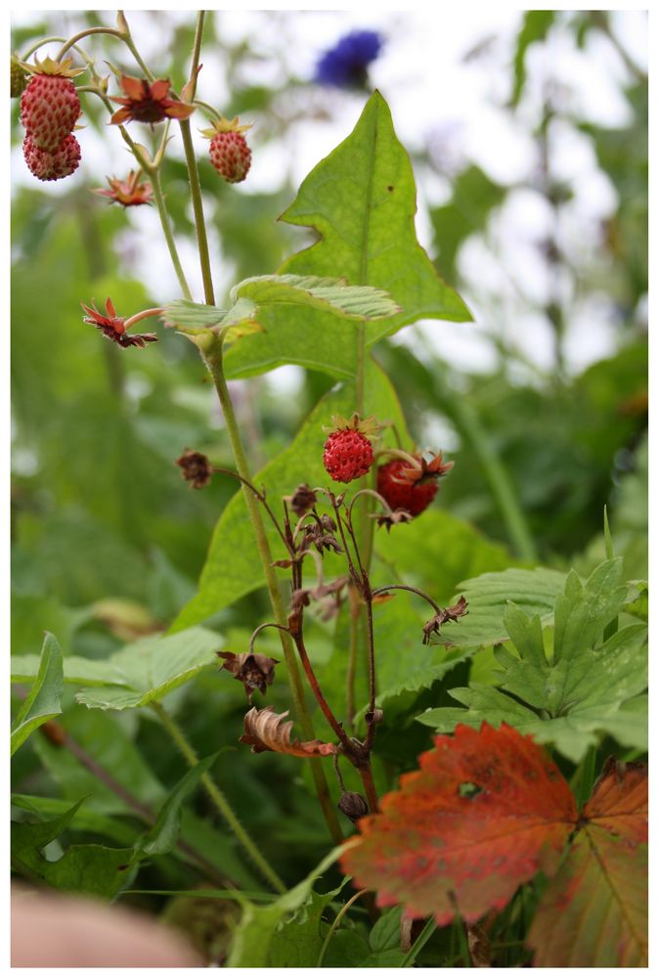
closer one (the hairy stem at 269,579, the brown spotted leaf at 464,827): the brown spotted leaf
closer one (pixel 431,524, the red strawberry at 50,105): the red strawberry at 50,105
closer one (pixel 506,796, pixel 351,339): pixel 506,796
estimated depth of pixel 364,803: 227 mm
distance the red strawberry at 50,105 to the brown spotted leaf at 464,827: 125 mm
